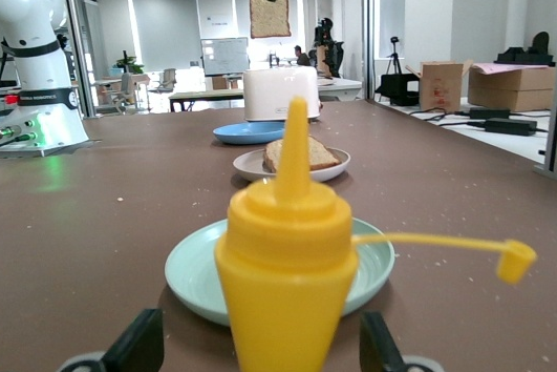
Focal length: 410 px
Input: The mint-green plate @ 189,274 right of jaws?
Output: no
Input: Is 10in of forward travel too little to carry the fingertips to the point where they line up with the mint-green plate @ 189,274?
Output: no
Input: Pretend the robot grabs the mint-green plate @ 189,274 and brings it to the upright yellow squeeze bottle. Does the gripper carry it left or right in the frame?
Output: right
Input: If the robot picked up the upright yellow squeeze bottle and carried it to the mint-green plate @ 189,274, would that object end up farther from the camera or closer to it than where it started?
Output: farther
